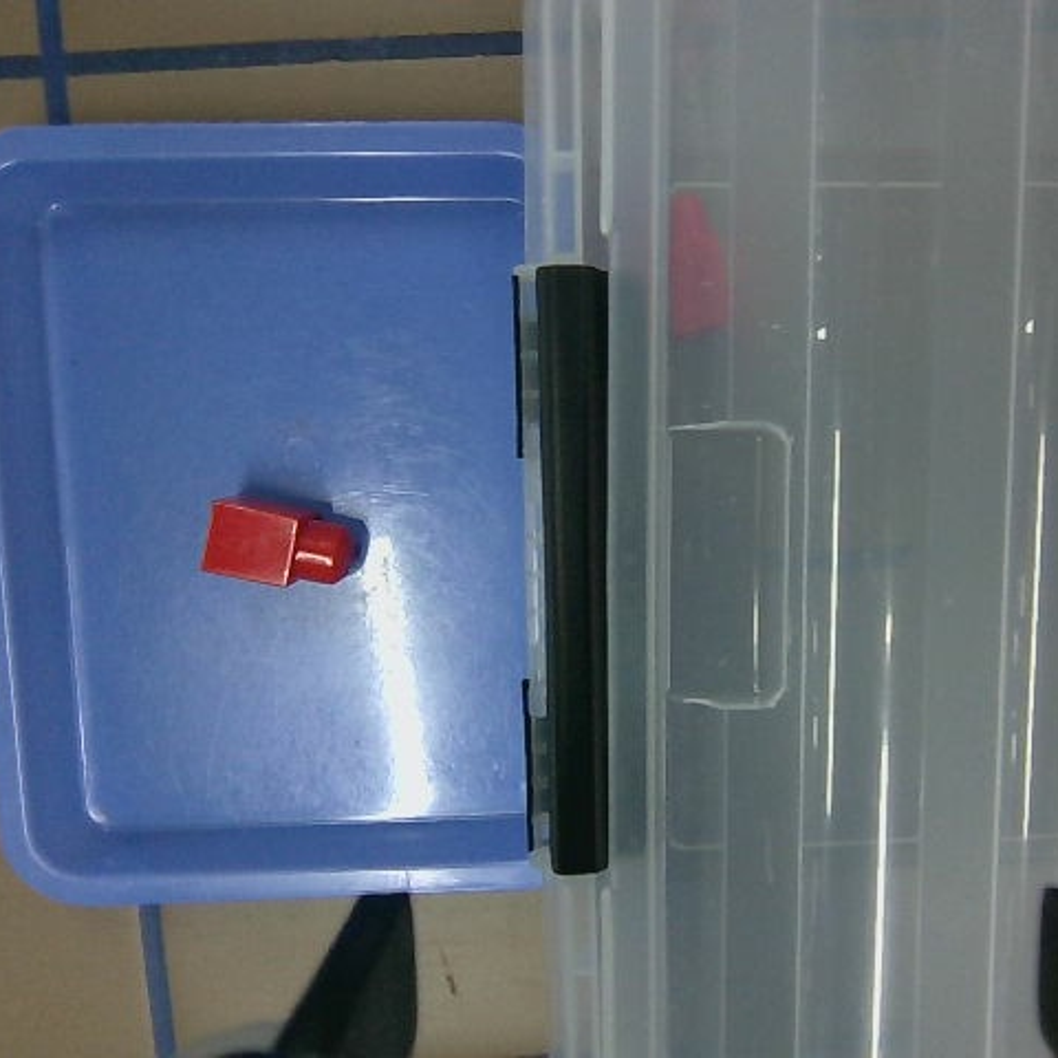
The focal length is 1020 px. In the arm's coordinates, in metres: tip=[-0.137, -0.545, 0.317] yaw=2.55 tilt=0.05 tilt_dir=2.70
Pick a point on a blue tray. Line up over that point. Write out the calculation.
Blue tray: at (203, 314)
Going straight down, the gripper lands at: (649, 591)
Offset right in the image ≈ -0.196 m
Offset up in the image ≈ 0.127 m
Image right, in the arm's axes = (cos(yaw), sin(yaw)) = (cos(2.55), sin(2.55)) = (-0.830, 0.558)
Image up, in the arm's axes = (-sin(yaw), cos(yaw)) = (-0.558, -0.830)
Move = offset right × image right + offset up × image up = -0.196 × (-0.830, 0.558) + 0.127 × (-0.558, -0.830) = (0.092, -0.215) m
New position = tip + move = (-0.137, -0.545) + (0.092, -0.215) = (-0.045, -0.760) m
Length of the move = √(0.092² + (-0.215)²) = 0.234 m
Lined up before the move (within 0.02 m)? 0.234 ≥ 0.02, so no
